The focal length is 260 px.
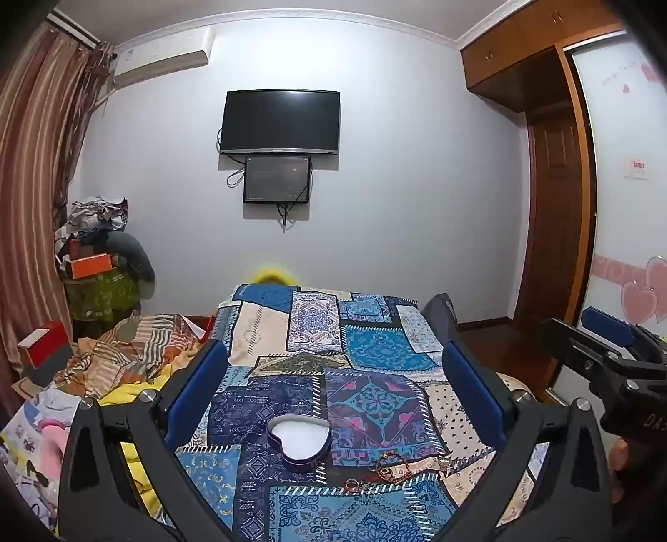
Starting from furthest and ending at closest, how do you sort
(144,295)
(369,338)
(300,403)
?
1. (144,295)
2. (369,338)
3. (300,403)

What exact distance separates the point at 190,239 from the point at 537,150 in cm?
282.6

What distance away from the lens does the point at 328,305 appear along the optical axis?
934mm

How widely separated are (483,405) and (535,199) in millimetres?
2384

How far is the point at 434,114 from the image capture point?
5.008 ft

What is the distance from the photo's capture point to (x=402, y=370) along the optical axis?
61.8cm

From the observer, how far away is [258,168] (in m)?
1.391

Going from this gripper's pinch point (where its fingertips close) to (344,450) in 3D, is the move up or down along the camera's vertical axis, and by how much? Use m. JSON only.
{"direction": "down", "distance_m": 0.247}

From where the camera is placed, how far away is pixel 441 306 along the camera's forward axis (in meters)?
1.679

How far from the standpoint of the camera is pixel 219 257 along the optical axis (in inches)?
60.88

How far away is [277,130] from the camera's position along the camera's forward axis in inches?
53.56

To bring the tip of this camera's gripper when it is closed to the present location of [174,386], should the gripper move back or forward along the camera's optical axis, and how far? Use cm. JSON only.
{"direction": "back", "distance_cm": 5.8}

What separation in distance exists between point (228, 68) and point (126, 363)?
5.993ft

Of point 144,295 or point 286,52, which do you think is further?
point 144,295

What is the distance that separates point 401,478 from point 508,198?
87.70 inches

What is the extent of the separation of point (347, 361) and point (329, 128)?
1.346m

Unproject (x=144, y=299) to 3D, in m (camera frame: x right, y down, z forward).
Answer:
(-1.400, 0.230, 1.503)

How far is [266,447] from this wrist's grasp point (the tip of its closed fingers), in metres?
0.322

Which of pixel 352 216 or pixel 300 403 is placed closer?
pixel 300 403

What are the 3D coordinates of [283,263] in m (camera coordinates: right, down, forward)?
(-0.325, -0.031, 1.620)

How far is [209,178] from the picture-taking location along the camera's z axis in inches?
56.03

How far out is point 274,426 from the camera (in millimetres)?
340

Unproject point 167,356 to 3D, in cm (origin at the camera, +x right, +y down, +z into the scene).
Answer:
(-64.6, 34.0, 79.7)

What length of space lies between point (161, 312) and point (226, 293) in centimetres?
56.2

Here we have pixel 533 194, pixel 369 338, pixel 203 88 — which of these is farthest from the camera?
pixel 533 194

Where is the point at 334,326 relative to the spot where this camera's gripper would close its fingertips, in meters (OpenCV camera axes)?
(0.001, 0.159, 0.716)

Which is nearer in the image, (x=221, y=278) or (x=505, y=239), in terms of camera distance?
(x=221, y=278)
